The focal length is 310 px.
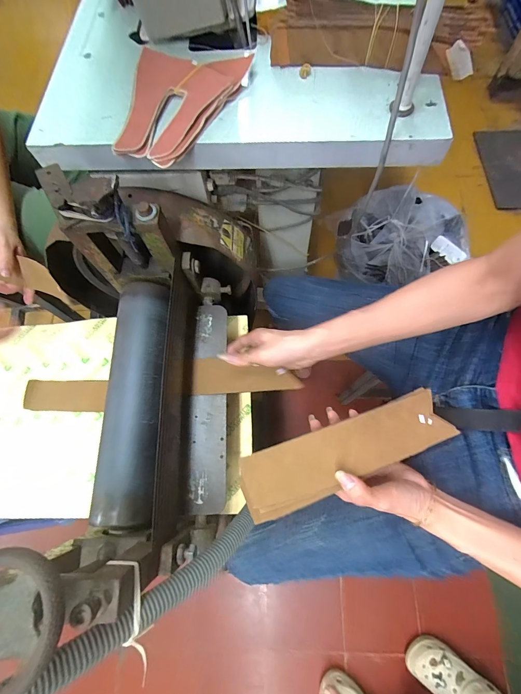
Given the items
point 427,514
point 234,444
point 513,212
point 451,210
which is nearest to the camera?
point 427,514

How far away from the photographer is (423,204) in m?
0.979

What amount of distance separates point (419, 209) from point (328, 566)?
991 mm

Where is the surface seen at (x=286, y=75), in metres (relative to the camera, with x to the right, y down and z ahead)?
(0.035, -0.369, 0.424)

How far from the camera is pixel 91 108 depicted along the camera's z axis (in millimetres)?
414

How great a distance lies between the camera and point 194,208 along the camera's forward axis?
438mm

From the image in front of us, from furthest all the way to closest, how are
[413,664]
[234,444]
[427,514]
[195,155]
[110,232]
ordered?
1. [413,664]
2. [234,444]
3. [195,155]
4. [110,232]
5. [427,514]

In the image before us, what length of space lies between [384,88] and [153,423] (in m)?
0.524

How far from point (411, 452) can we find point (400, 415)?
0.127ft

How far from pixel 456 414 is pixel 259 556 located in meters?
0.341

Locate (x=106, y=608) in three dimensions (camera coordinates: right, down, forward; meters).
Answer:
(-0.116, 0.196, 0.234)

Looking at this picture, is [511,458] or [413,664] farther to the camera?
[413,664]

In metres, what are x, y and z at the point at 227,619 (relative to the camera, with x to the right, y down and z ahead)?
(-0.090, 0.740, 0.850)

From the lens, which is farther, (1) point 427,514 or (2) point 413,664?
(2) point 413,664

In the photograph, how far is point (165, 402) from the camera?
1.248 feet

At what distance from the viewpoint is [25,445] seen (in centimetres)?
54.7

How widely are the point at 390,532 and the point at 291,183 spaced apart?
21.91 inches

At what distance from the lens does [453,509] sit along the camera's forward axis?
32.1 cm

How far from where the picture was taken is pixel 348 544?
1.381ft

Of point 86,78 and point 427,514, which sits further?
point 86,78

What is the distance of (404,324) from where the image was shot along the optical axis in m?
0.371

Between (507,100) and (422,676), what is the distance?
2.265m

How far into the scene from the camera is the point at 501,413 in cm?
34.0
